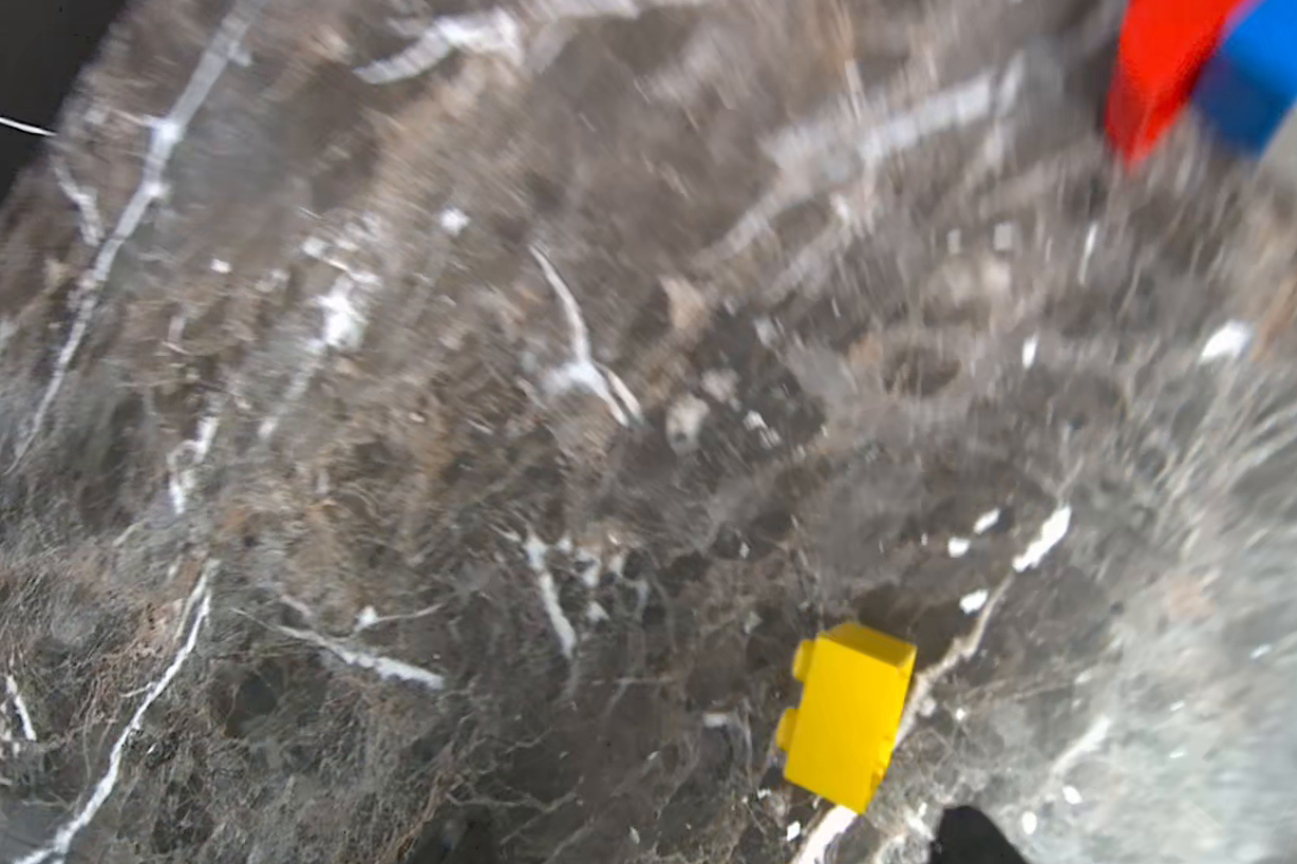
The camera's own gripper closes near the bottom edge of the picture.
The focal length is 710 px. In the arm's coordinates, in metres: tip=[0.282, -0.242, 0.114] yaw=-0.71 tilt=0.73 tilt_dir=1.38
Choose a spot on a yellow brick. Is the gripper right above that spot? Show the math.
Yellow brick: at (845, 716)
Going straight down, the gripper lands at: (831, 719)
Offset right in the image ≈ 0.002 m
Offset up in the image ≈ 0.001 m
Image right, in the arm's axes = (cos(yaw), sin(yaw)) = (cos(-0.71), sin(-0.71)) = (0.758, -0.652)
Image up, in the arm's axes = (-sin(yaw), cos(yaw)) = (0.652, 0.758)
Move = offset right · image right + offset up · image up = 0.002 · (0.758, -0.652) + 0.001 · (0.652, 0.758) = (0.002, -0.001) m
Goal = tip + move = (0.282, -0.242) + (0.002, -0.001) = (0.284, -0.243) m
Distance to move = √(0.002² + (-0.001)²) = 0.002 m
Lined up (within 0.02 m)? 0.002 < 0.02, so yes
